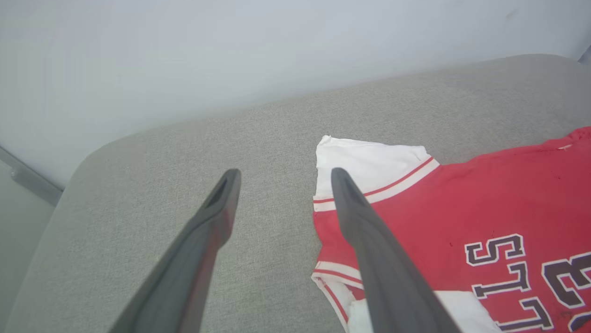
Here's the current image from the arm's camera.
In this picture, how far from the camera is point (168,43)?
49 cm

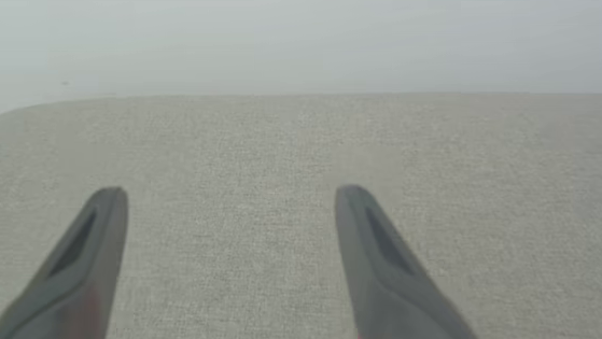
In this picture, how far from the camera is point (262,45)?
69 cm

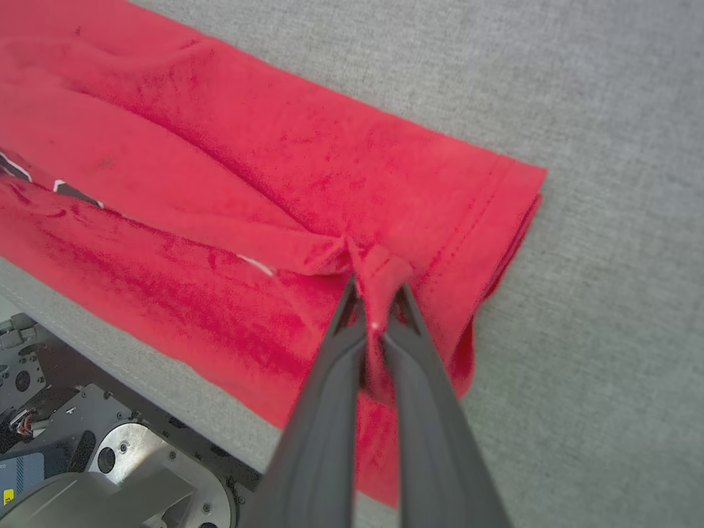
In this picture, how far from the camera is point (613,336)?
12 cm

